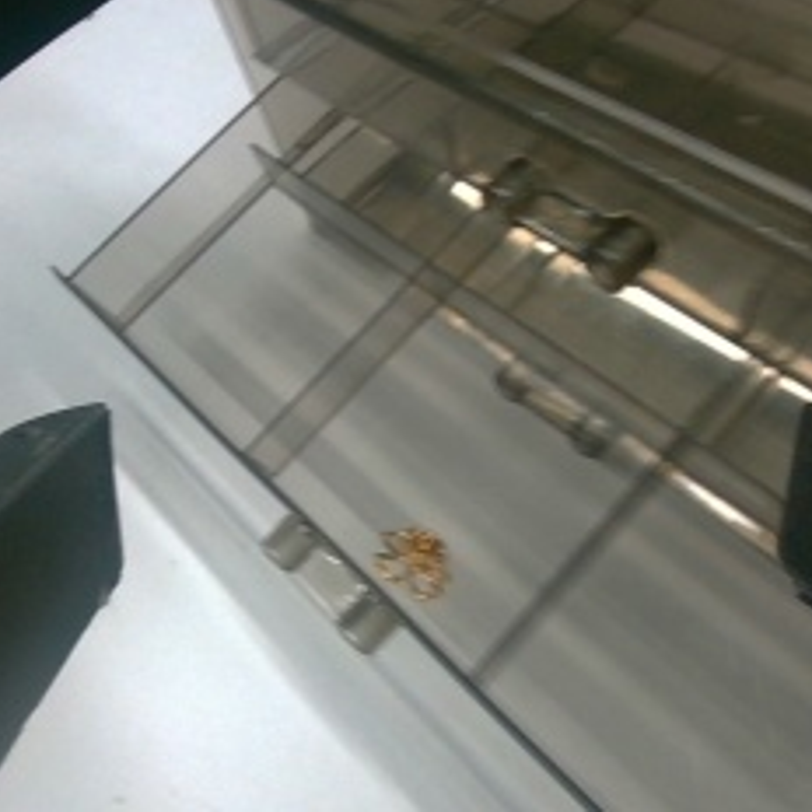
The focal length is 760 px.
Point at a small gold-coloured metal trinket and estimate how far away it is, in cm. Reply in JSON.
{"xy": [411, 565], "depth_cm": 16.5}
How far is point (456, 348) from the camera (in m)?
0.23
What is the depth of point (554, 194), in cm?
14.2
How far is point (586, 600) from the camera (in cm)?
19.2
